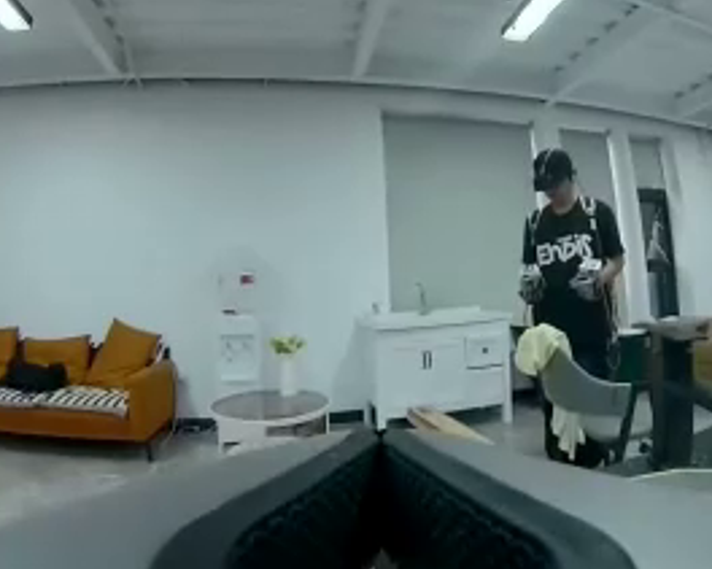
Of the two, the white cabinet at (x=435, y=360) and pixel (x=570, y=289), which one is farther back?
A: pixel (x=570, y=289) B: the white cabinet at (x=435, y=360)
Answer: B
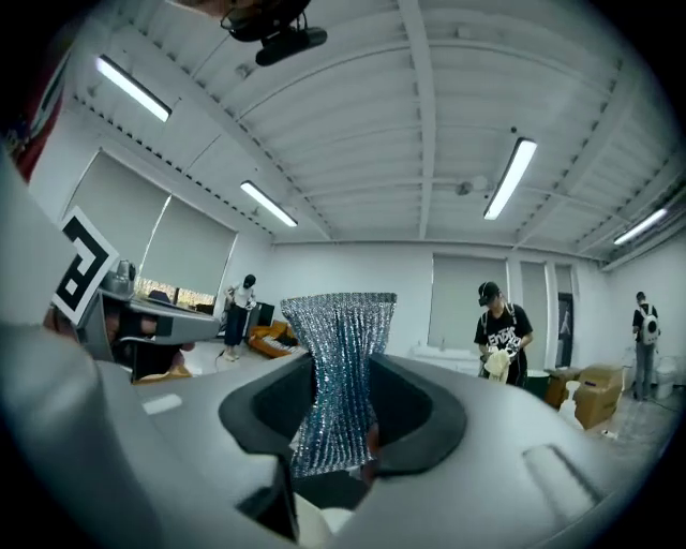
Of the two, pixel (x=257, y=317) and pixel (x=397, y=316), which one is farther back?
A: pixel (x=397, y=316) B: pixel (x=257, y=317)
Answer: B
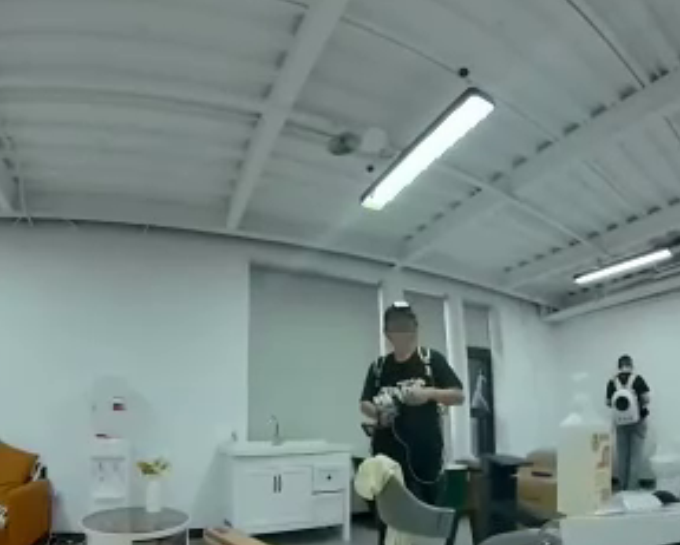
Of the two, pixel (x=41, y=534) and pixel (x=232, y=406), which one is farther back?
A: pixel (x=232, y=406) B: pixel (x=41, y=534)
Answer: A
